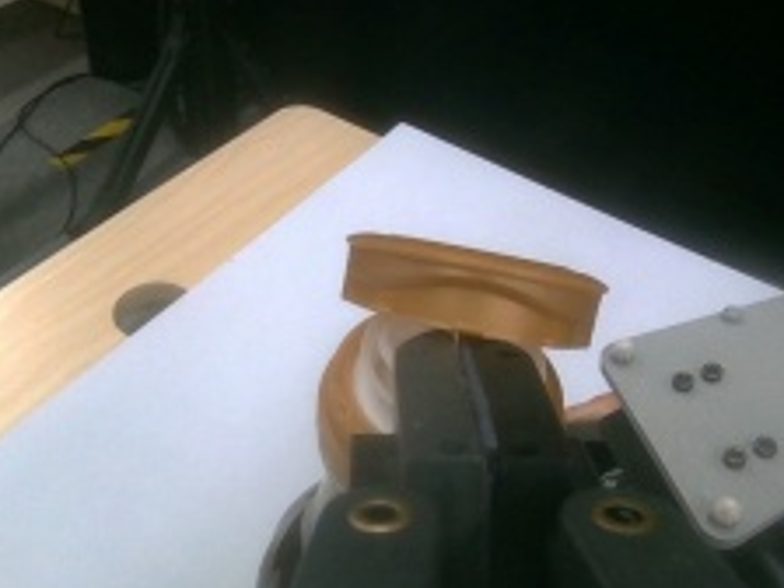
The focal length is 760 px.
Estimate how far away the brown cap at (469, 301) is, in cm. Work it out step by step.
Actual size: about 1.1 cm
Edge pixels: (464, 329), (479, 254)
Size in pixels = sqrt((479 - 464)^2 + (329 - 254)^2) = 76 px
Depth = focal length * actual size / size in pixels = 760 * 1.1 / 76 = 11.0 cm
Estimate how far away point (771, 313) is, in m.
0.182
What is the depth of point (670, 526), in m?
0.070
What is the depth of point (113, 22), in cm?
158.8
